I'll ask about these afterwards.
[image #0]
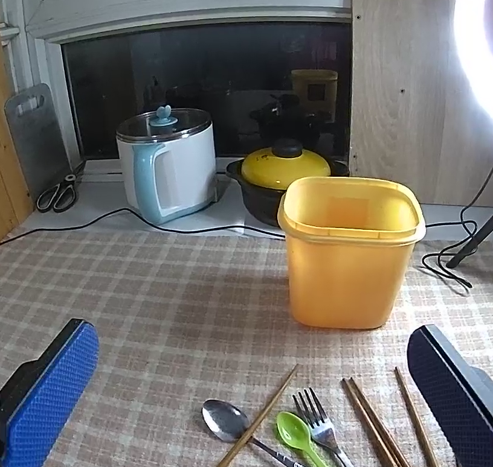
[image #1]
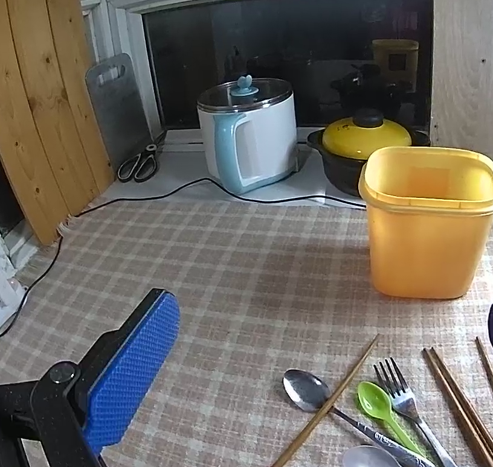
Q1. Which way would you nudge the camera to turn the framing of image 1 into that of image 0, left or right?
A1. Right.

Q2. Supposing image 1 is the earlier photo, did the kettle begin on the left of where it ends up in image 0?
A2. No.

